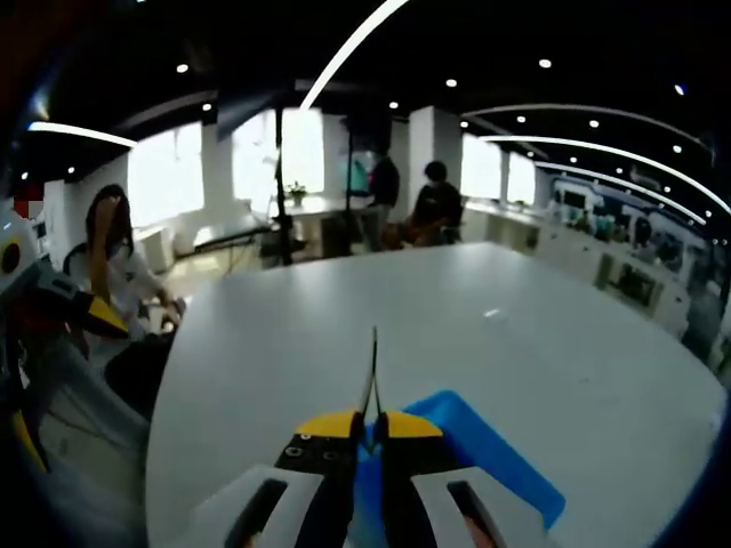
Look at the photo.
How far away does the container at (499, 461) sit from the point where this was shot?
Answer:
Around 15.0 centimeters
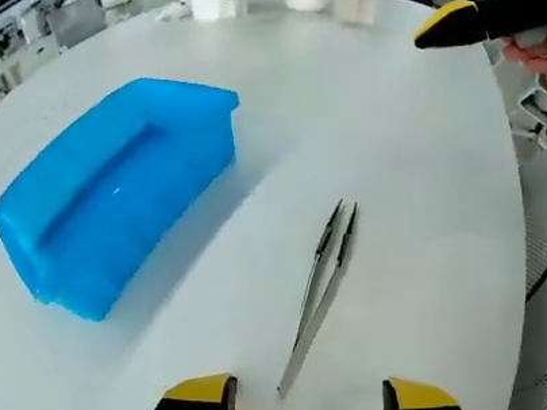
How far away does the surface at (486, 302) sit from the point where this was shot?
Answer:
Around 13.4 centimeters
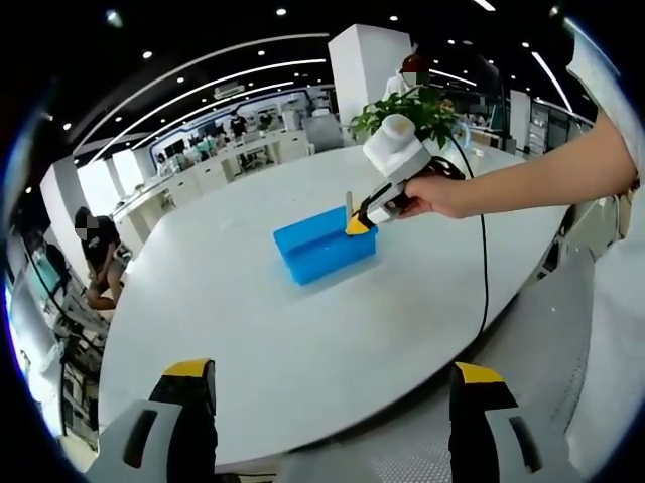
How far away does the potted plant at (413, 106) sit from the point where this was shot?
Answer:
Around 54.3 centimeters
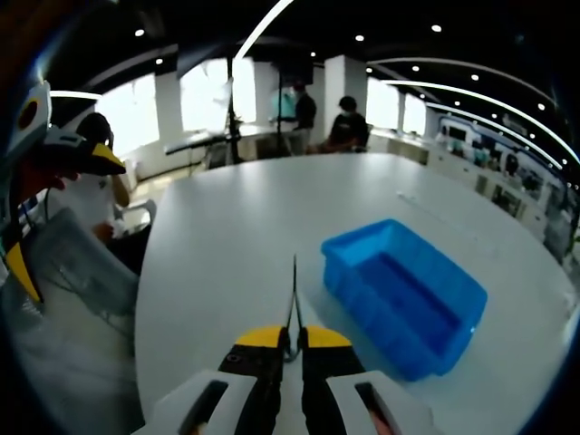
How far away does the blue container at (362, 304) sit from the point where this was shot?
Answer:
Around 15.6 centimeters
